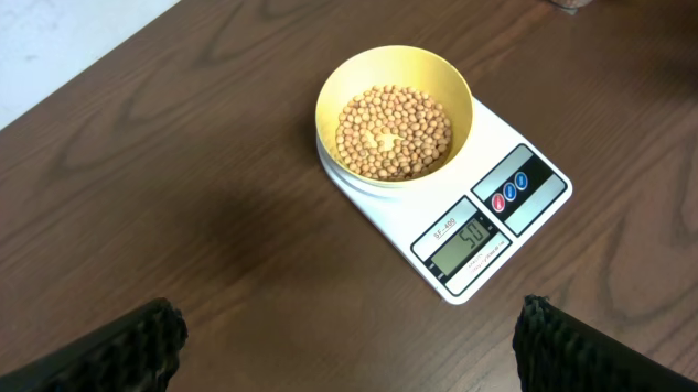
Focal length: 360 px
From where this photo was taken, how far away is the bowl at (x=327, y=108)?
29.9 cm
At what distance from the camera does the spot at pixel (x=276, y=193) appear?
34.6 cm
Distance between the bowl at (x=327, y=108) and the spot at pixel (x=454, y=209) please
13.7 cm
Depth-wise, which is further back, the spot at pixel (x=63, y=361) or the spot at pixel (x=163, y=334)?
the spot at pixel (x=163, y=334)
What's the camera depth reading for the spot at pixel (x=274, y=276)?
31.9 cm
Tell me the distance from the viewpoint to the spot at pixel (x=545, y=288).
29.2 cm
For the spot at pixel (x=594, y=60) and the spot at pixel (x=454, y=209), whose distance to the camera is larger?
the spot at pixel (x=594, y=60)
